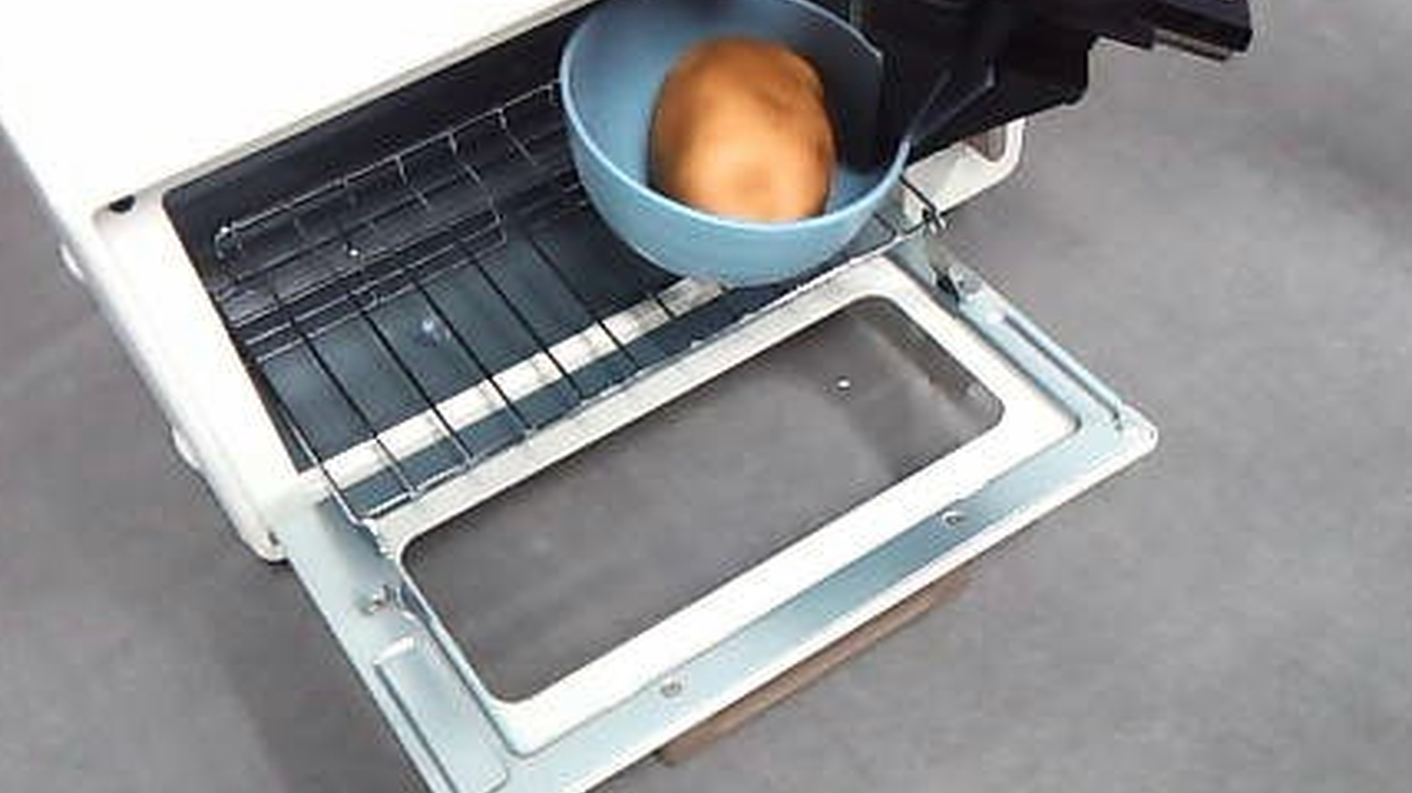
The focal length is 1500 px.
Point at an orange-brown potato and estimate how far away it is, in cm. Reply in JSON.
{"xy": [742, 133], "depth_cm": 51.2}
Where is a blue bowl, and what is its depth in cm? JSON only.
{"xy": [626, 47], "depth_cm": 53.8}
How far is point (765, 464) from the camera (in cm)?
60.6
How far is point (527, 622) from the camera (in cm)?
57.2
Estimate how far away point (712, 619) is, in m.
0.518
